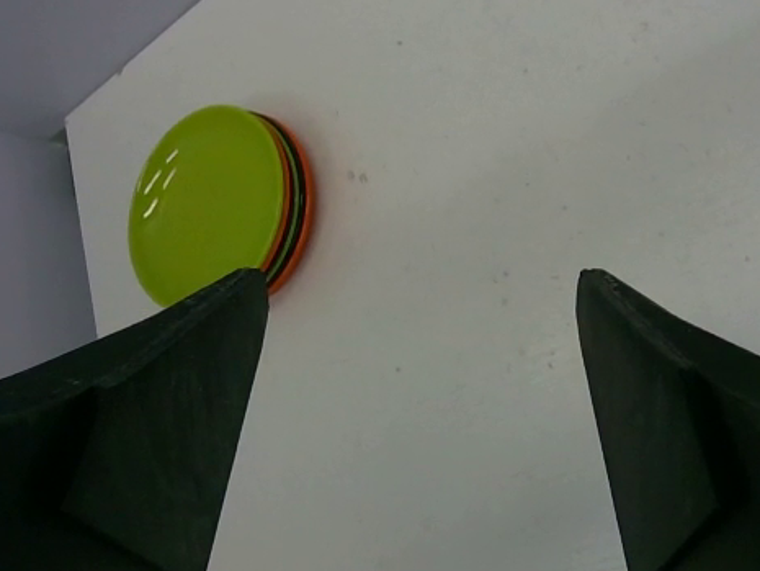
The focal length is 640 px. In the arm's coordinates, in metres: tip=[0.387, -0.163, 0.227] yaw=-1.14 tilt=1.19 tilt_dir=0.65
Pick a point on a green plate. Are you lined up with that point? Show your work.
Green plate: at (205, 220)
Spot straight below the gripper: (638, 332)
Error right in the picture ≈ -0.303 m
Error up in the picture ≈ 0.091 m
Picture right, in the arm's axes = (cos(yaw), sin(yaw)) = (cos(-1.14), sin(-1.14)) = (0.418, -0.909)
Picture up, in the arm's axes = (-sin(yaw), cos(yaw)) = (0.909, 0.418)
Move = error right × picture right + error up × picture up = -0.303 × (0.418, -0.909) + 0.091 × (0.909, 0.418) = (-0.044, 0.313) m
Target = tip + move = (0.387, -0.163) + (-0.044, 0.313) = (0.343, 0.150) m
Distance to move = √((-0.044)² + 0.313²) = 0.316 m
Lined up (within 0.02 m)? 0.316 ≥ 0.02, so no
